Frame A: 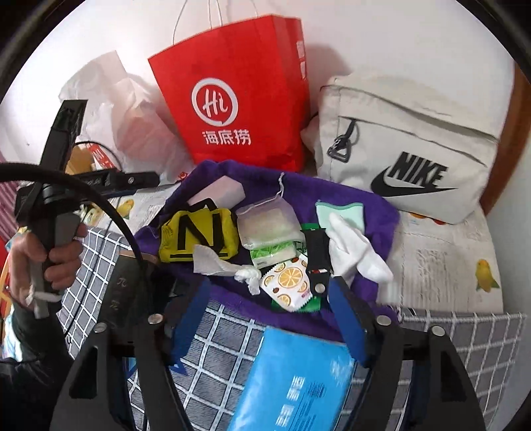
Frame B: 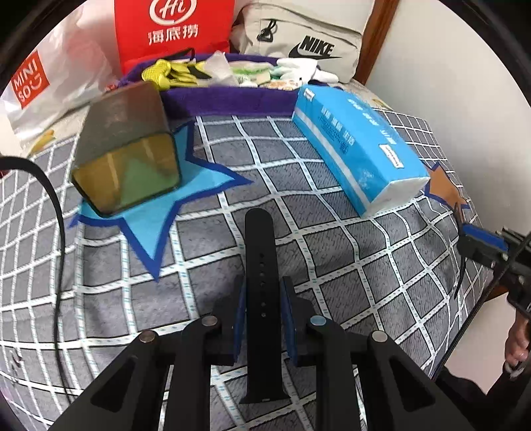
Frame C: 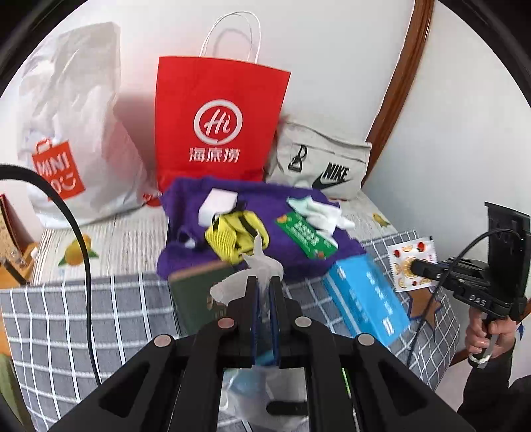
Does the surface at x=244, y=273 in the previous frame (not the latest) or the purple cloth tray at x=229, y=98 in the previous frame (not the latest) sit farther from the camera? the purple cloth tray at x=229, y=98 in the previous frame (not the latest)
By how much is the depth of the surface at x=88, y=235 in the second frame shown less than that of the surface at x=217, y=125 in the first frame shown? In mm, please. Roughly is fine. 174 mm
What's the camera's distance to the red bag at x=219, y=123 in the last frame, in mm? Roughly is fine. 314 mm
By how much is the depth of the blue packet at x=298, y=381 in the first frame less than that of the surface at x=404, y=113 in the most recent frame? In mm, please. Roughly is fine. 382 mm
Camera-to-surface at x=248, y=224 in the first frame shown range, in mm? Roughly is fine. 266 mm
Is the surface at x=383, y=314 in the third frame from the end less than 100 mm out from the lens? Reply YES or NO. NO
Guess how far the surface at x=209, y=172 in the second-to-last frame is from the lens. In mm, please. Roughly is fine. 170 mm
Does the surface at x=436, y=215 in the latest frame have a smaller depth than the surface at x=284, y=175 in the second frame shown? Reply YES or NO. NO
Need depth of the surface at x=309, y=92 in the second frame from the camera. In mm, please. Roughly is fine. 181 mm
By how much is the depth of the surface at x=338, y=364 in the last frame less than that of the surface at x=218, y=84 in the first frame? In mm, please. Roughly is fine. 177 mm
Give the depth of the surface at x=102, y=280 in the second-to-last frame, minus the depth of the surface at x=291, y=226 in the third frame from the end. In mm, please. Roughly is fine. -139 mm
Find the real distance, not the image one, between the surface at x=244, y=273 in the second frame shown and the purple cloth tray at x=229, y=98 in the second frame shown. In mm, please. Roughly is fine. 194 mm
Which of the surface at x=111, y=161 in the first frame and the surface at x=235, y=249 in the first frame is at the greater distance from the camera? the surface at x=111, y=161 in the first frame
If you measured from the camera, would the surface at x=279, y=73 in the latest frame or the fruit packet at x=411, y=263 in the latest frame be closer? the fruit packet at x=411, y=263 in the latest frame
